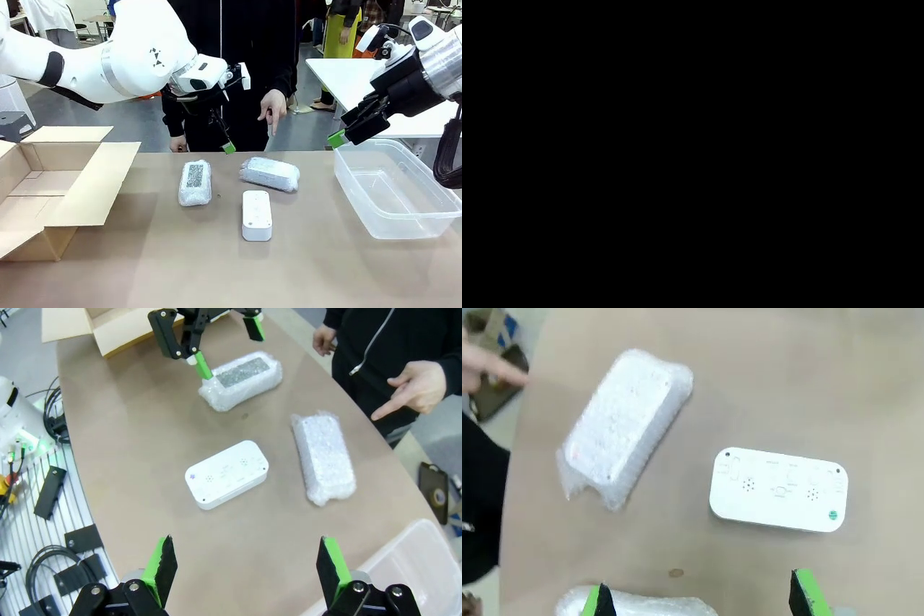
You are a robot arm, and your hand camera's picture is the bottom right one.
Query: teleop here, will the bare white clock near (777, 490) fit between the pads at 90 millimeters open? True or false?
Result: True
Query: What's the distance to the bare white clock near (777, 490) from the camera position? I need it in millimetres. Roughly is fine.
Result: 302
